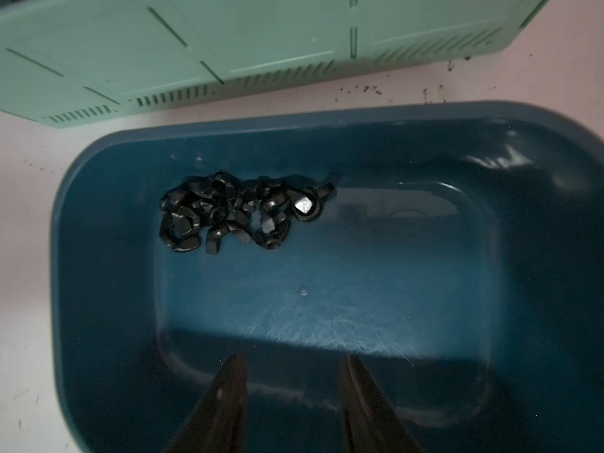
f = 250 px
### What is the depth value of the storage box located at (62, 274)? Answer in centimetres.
13 cm.

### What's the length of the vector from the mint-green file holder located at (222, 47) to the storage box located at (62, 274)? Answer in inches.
5 in.

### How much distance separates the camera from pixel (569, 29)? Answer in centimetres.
13 cm.

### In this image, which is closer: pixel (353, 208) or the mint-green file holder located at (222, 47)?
The mint-green file holder located at (222, 47).

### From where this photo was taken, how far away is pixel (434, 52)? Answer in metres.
0.14 m.

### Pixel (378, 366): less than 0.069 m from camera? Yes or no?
No.

